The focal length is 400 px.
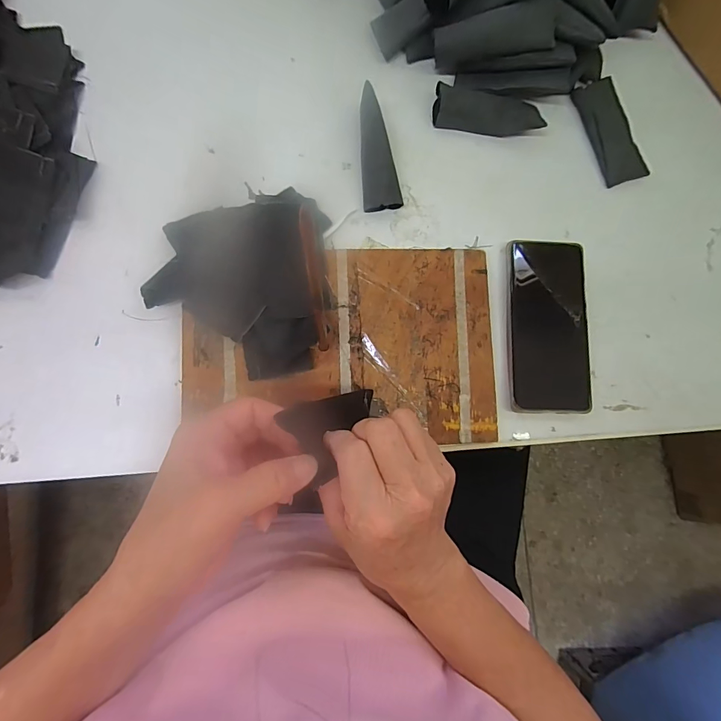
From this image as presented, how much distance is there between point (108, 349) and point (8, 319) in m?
0.086

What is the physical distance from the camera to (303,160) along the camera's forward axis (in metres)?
0.381

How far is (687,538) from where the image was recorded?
3.886ft

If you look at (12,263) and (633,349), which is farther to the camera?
(633,349)

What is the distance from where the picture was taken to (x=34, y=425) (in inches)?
13.24

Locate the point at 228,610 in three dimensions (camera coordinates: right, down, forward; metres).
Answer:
(-0.082, 0.156, 0.248)

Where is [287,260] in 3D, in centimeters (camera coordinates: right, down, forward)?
(-6.4, -8.8, 34.6)

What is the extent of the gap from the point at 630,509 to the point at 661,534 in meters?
0.114

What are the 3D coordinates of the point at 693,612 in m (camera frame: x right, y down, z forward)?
(0.961, 0.726, 1.145)

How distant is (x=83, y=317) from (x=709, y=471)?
1.392 m

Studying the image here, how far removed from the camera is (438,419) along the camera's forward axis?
352 mm

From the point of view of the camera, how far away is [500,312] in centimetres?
37.8

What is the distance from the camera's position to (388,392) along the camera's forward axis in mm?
349

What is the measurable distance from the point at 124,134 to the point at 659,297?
541mm

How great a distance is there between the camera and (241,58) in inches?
15.52

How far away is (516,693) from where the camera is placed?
246 millimetres

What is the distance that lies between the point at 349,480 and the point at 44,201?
1.168 ft

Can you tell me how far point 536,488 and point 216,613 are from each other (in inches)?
43.16

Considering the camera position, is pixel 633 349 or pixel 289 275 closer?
pixel 289 275

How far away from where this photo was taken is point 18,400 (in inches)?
13.27

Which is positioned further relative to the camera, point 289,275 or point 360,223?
point 360,223
